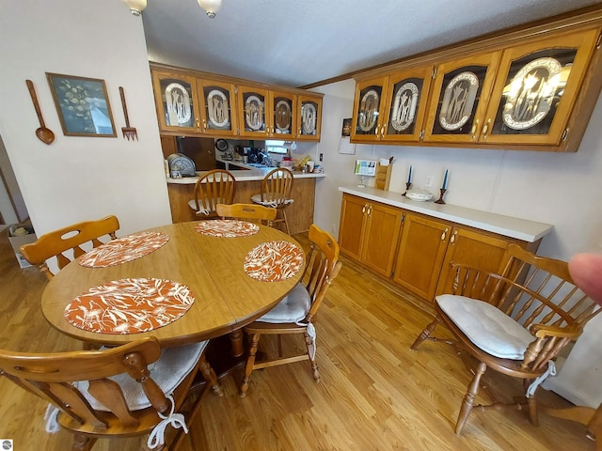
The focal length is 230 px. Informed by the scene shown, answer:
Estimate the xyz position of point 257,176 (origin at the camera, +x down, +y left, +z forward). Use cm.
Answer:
(-61, 54, 289)

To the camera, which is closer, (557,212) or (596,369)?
(596,369)

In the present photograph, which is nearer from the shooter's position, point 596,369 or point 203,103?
point 596,369

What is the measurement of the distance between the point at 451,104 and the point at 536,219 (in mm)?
1043

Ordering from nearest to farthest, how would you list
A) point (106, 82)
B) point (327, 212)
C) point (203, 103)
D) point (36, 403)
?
point (36, 403), point (106, 82), point (203, 103), point (327, 212)

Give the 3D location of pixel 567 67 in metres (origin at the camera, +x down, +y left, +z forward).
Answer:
(-0.88, -1.47, 1.29)

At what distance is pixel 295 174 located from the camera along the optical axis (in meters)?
3.25

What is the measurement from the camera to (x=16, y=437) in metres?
1.08

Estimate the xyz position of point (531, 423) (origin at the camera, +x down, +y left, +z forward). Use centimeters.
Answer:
(105, -122, 123)

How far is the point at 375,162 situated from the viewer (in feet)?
8.86

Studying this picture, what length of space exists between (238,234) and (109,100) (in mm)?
1624

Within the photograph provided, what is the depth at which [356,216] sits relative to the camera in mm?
2572

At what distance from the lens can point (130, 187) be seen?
216 cm

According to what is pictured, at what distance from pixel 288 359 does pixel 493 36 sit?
267 cm

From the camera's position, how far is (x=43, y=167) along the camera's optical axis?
183cm

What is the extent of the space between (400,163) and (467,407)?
2104mm

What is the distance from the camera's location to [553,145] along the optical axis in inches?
54.1

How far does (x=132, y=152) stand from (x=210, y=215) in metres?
0.87

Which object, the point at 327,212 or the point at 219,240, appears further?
the point at 327,212

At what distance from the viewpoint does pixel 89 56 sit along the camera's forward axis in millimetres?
1786

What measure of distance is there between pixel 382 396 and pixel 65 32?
3.25 meters

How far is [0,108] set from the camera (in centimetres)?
164

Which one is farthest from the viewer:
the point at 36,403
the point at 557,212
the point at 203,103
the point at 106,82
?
the point at 203,103
